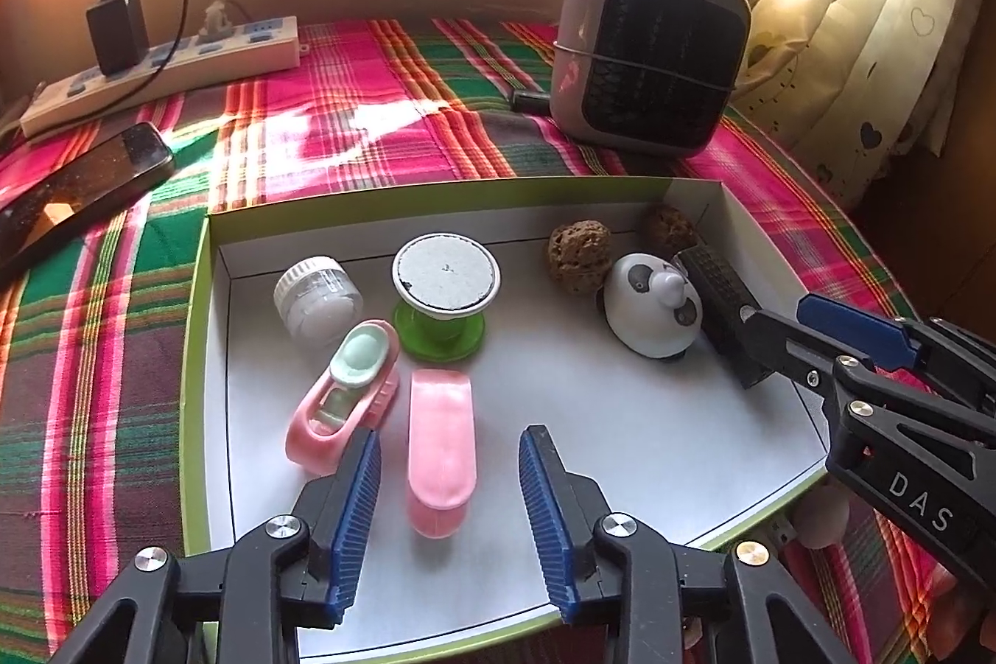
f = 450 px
Estimate how far the pink clip at x=439, y=449 lies from the white tray at x=633, y=435 in the physical scene. Give it in cm.
Approximately 7.7 centimetres.
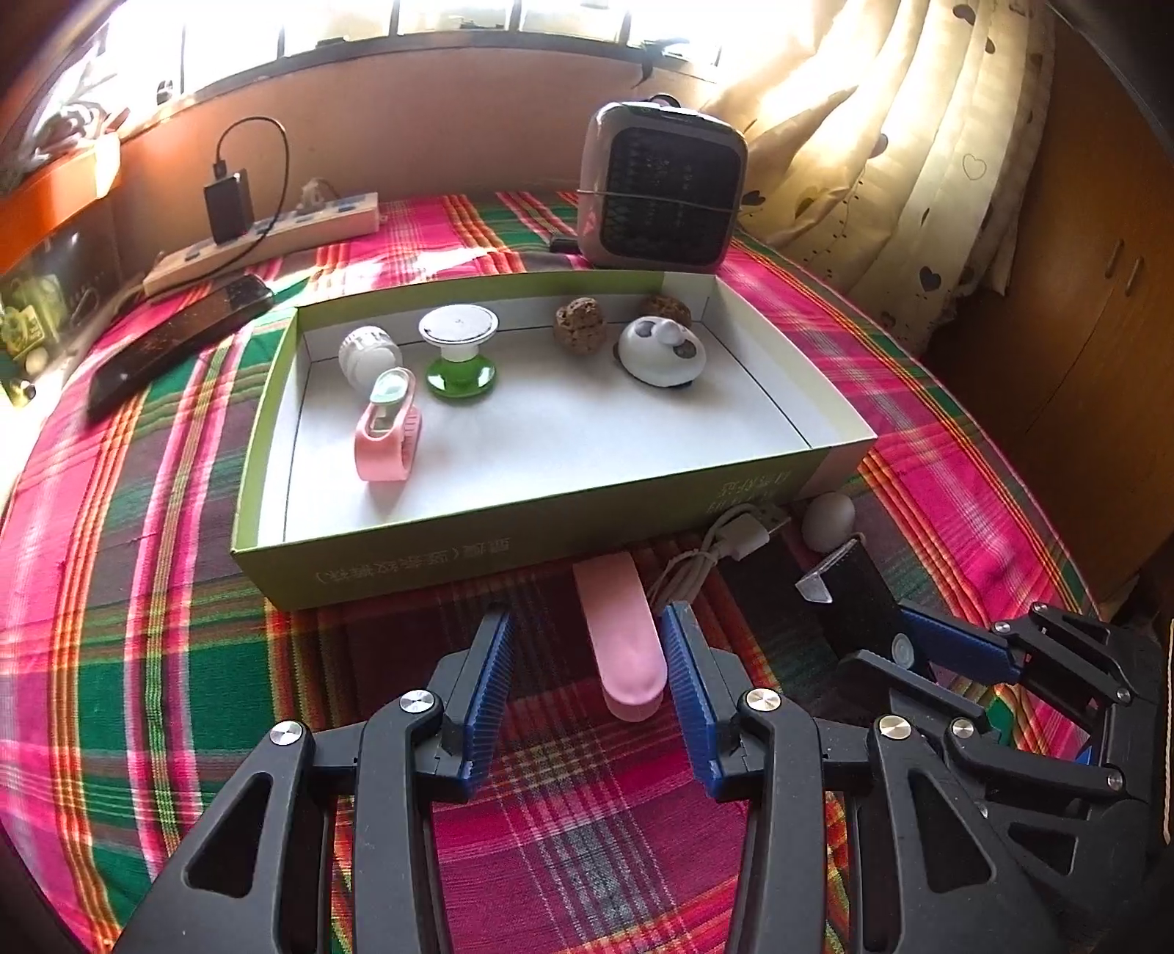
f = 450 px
Estimate how far the white round gadget at x=661, y=353 lies from the pink clip at x=387, y=434 in the physical scene. Give it in cm.
Approximately 13.3 centimetres.
